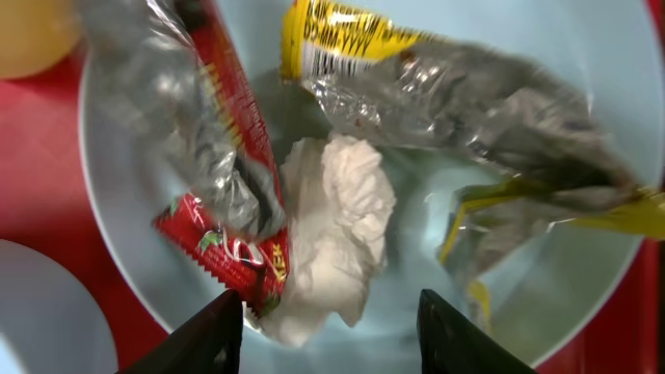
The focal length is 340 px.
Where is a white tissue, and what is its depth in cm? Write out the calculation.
Position in the image: (340, 193)
Endpoints: (291, 237), (384, 250)
Apparent size = sqrt((384 - 291)^2 + (250 - 237)^2) = 94 px
True size ≈ 2.6 cm
Distance from the camera = focal length * true size / apparent size = 340 * 2.6 / 94 = 9.4 cm
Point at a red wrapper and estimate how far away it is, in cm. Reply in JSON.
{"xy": [247, 265], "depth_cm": 9.1}
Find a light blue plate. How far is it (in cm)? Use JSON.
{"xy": [589, 36], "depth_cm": 11.4}
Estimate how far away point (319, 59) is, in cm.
7.9
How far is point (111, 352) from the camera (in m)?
0.119
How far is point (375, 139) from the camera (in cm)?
9.1
